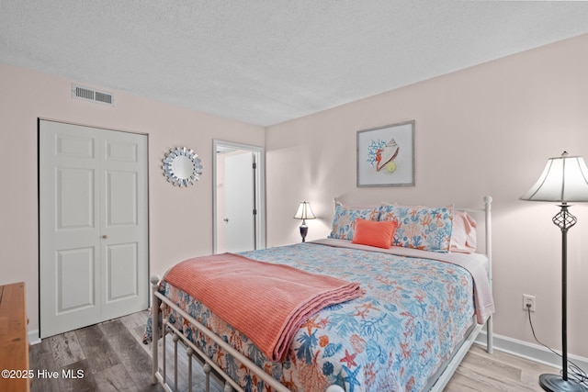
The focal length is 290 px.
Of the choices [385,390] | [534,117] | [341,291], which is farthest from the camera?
[534,117]

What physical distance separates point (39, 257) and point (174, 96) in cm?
199

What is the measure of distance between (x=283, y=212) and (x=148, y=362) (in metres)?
2.47

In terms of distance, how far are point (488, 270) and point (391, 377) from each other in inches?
73.0

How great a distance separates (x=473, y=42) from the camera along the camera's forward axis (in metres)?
2.12

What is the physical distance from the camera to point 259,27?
6.32 feet

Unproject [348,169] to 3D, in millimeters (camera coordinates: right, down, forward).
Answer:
(656, -320, 3447)

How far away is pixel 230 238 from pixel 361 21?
3.83m

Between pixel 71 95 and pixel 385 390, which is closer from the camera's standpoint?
pixel 385 390

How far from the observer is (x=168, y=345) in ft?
7.75

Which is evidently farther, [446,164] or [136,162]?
[136,162]

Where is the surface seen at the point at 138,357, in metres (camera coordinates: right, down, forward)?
(-1.22, 1.27, 2.25)

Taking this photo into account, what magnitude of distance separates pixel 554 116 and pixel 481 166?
0.58 meters

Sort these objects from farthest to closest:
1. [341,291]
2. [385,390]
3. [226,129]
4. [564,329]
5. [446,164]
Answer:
[226,129] > [446,164] > [564,329] > [341,291] > [385,390]

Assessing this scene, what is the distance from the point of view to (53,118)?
263 centimetres

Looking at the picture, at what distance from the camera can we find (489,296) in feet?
6.87

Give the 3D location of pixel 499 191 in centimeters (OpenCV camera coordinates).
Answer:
(169, -4, 237)

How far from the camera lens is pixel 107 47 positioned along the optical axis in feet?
7.10

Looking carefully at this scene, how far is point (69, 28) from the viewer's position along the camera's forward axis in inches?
75.7

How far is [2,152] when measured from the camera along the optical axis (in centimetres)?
238

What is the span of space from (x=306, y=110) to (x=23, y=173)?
2.93 m

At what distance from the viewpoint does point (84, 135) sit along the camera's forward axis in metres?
2.81

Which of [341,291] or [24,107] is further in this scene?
[24,107]
